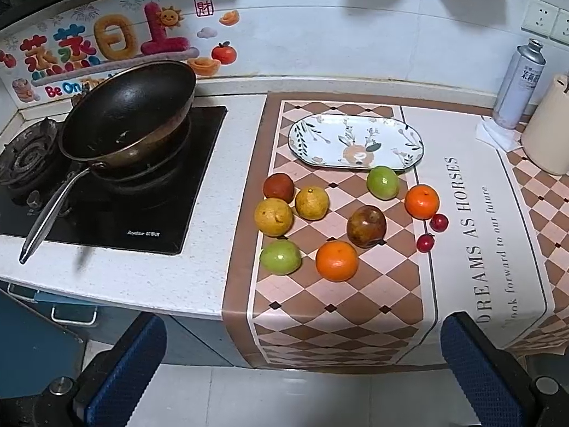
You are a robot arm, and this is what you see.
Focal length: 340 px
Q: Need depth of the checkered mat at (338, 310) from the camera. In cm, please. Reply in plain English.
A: The checkered mat at (338, 310) is at a depth of 49.4 cm.
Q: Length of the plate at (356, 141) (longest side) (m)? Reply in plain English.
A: The span of the plate at (356, 141) along its longest direction is 0.287 m.
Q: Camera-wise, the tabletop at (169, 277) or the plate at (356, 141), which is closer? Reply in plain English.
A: Comparing the tabletop at (169, 277) and the plate at (356, 141), the smaller distance from the camera belongs to the tabletop.
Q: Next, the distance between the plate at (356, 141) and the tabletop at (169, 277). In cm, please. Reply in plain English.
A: distance from the plate at (356, 141) to the tabletop at (169, 277) is roughly 45.9 cm
